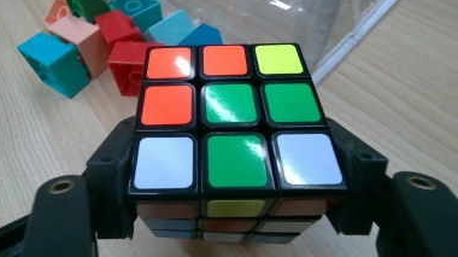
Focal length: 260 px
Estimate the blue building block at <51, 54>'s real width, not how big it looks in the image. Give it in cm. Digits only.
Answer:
4.4
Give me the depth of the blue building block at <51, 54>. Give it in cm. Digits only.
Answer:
15.9
